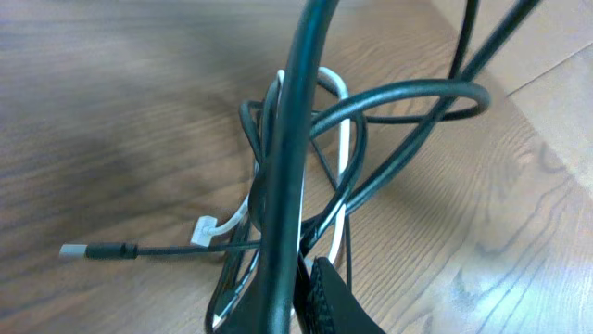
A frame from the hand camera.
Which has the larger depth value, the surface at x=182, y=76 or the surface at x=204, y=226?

The surface at x=182, y=76

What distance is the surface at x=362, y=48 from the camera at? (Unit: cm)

44.1 cm

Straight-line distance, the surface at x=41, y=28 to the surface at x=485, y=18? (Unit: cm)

71.7 cm

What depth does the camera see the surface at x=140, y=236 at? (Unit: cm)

20.5 cm

